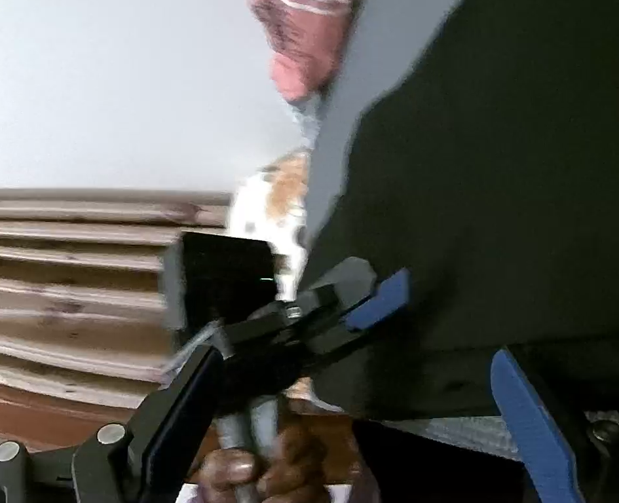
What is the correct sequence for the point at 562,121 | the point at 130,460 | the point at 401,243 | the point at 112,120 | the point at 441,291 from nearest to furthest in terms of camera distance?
the point at 130,460 < the point at 562,121 < the point at 441,291 < the point at 401,243 < the point at 112,120

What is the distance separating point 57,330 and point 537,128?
4.942ft

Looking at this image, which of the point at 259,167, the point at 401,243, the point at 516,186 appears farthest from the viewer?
the point at 259,167

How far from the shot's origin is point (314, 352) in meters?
0.25

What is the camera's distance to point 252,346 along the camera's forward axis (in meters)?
0.18

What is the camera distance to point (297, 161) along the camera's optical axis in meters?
1.02

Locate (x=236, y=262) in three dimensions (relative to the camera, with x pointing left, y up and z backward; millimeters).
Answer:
(51, -8, -279)

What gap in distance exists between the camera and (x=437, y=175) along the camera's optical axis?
19.5 cm

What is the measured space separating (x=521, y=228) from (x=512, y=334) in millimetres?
38

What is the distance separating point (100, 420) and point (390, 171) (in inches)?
53.25

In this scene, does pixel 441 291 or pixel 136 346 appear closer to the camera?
pixel 441 291

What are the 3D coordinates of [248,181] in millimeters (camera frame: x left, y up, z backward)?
(183, 207, -1180)

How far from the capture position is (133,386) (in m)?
1.19

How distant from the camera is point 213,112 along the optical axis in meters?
0.96

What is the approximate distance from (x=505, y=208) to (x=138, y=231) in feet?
4.33

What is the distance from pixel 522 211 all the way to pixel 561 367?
5.6cm

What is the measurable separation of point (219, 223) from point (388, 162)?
1.14 meters

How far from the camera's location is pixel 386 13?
33.3cm

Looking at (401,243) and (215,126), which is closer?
(401,243)

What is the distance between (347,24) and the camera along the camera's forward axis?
49.2cm

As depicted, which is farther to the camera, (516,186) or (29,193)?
(29,193)

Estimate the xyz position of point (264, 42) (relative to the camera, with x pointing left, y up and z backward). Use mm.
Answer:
(100, 422, -741)

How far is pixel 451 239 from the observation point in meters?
0.18
